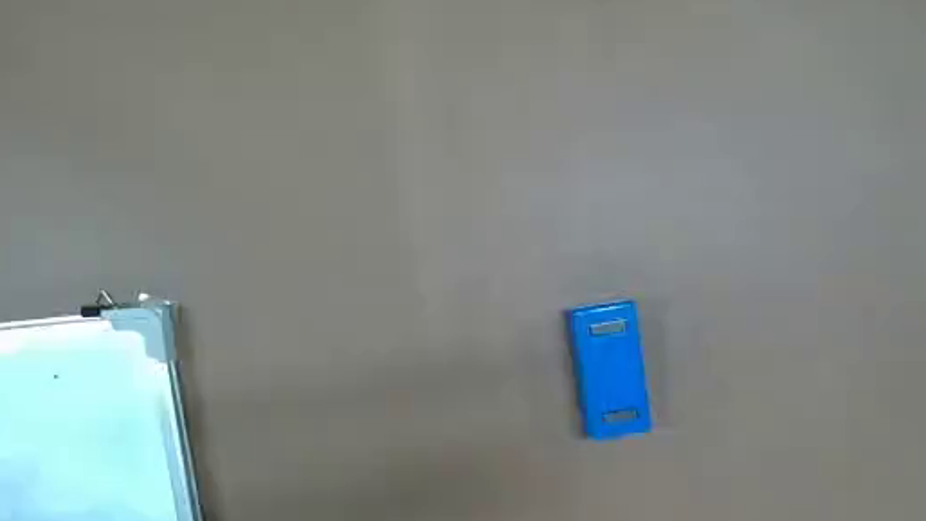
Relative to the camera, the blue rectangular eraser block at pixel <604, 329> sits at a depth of 557 mm.
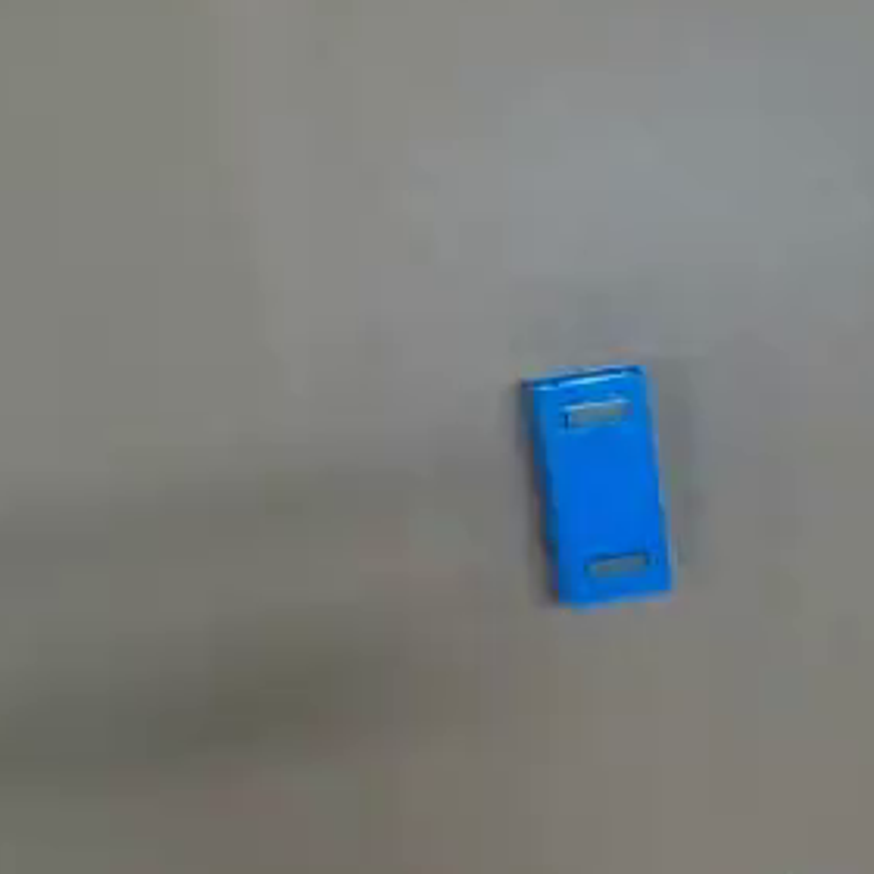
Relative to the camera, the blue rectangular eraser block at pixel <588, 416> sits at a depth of 557 mm.
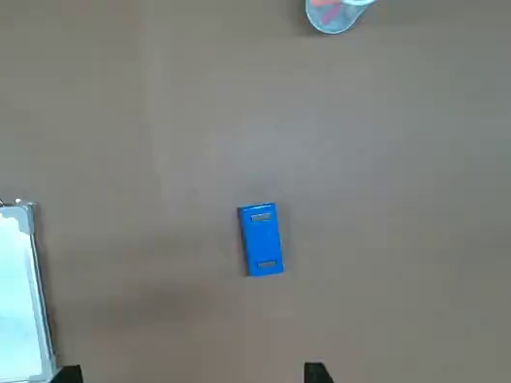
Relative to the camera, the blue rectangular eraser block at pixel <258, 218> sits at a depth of 562 mm.
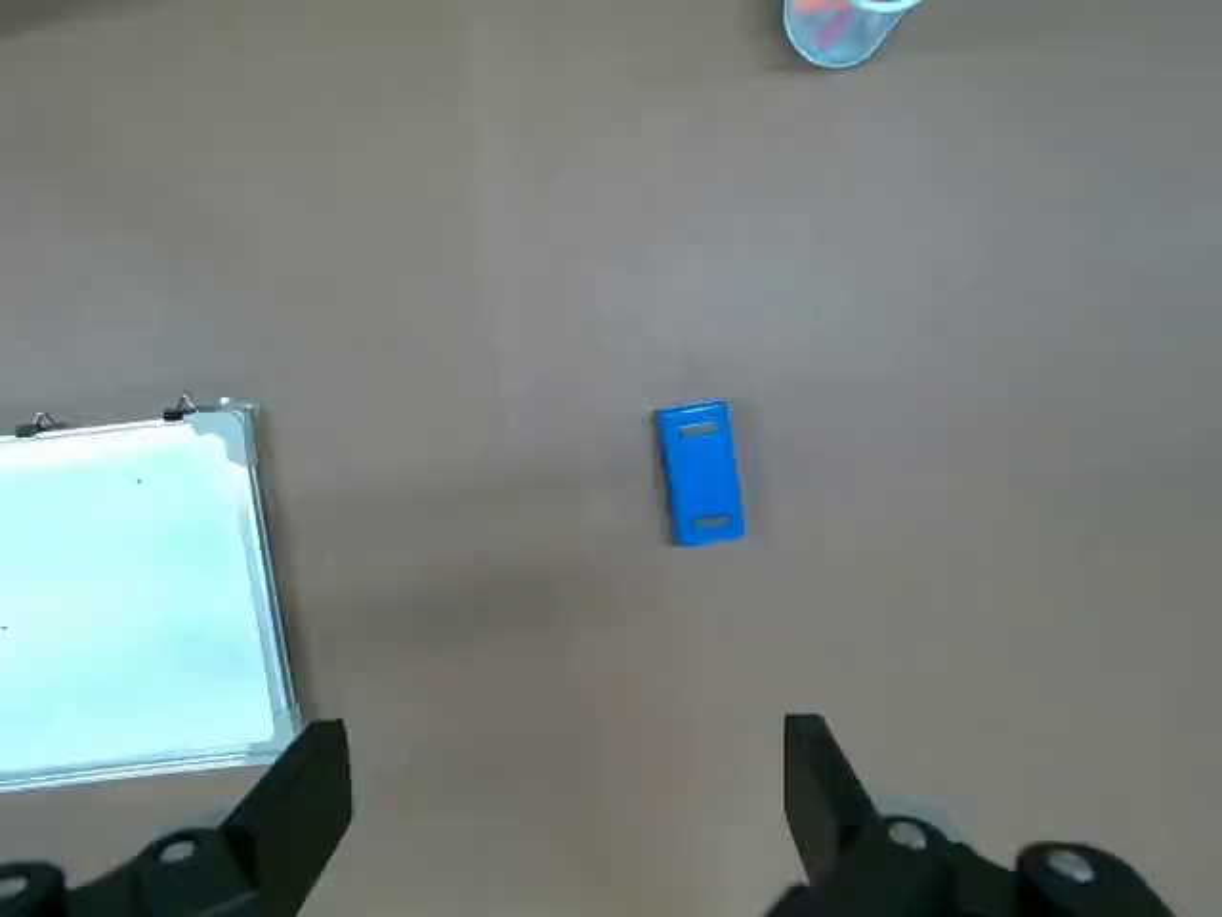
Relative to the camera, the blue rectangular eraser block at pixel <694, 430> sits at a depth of 565 mm.
